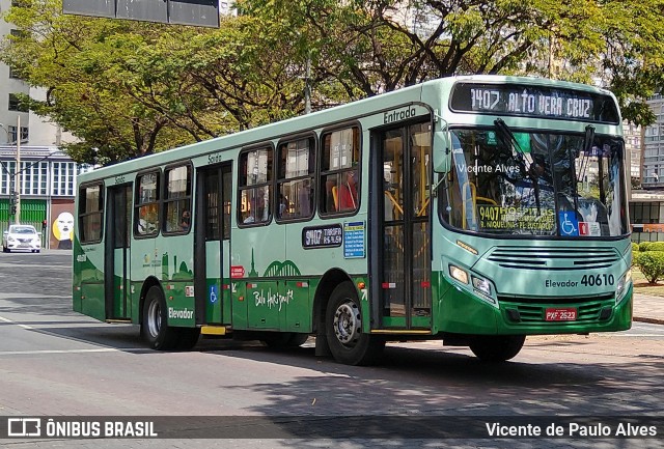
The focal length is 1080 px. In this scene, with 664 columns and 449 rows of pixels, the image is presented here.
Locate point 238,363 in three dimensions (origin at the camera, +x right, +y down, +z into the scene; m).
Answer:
(-1.23, 1.82, 14.20)

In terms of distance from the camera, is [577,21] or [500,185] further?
[577,21]

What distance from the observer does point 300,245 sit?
14.1 m

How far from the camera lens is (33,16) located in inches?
1502

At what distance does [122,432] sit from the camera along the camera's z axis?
843cm

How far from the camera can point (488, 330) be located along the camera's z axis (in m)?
11.2

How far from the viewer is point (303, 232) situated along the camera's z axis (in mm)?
14000

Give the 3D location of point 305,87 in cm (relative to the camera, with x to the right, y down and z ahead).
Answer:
(-60, -308, 2439)

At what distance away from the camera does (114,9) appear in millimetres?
17391

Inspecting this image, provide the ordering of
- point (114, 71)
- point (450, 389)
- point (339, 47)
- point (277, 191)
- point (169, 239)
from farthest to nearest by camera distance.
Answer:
point (114, 71), point (339, 47), point (169, 239), point (277, 191), point (450, 389)

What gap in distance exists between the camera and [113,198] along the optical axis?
19.5 metres

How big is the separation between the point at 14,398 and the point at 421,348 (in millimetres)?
7726

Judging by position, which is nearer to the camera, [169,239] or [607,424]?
[607,424]

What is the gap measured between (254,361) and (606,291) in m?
4.98

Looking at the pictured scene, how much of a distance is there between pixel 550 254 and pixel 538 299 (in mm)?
490

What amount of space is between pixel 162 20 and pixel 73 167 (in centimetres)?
5959

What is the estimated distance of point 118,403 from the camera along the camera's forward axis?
32.9 feet

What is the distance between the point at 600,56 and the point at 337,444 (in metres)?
15.4

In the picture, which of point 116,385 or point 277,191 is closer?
point 116,385

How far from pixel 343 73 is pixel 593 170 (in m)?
11.5

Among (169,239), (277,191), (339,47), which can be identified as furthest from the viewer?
(339,47)

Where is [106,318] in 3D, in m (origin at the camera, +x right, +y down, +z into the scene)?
(-4.01, 1.68, 19.25)

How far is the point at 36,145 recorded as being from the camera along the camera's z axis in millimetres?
77812
